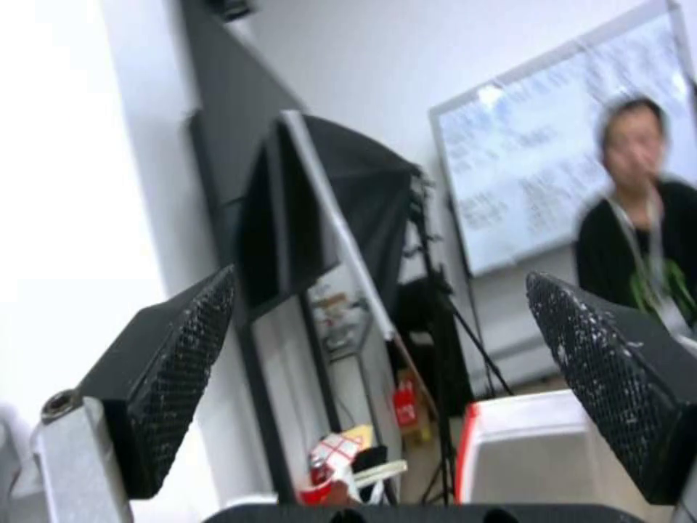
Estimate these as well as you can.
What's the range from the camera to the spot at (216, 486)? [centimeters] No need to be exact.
81 cm
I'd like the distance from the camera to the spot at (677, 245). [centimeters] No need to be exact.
134 cm
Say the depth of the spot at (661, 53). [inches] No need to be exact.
80 in
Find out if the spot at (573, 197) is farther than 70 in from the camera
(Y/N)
Y
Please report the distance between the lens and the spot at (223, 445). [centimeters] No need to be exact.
86 cm
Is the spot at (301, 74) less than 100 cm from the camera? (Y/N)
N
